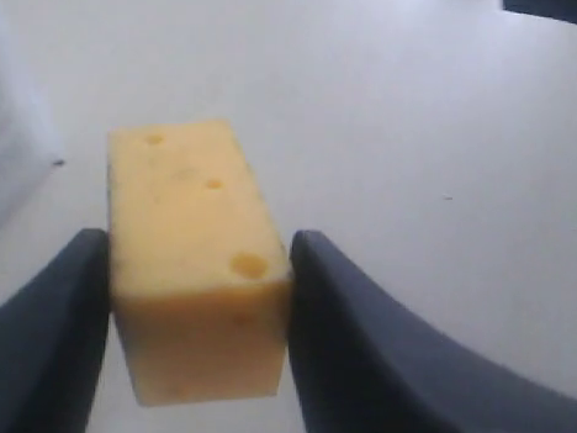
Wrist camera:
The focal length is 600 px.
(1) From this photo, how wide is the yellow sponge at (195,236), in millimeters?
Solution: 32 mm
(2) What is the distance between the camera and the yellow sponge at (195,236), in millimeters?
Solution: 115 mm
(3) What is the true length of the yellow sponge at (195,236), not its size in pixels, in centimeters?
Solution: 6.0 cm
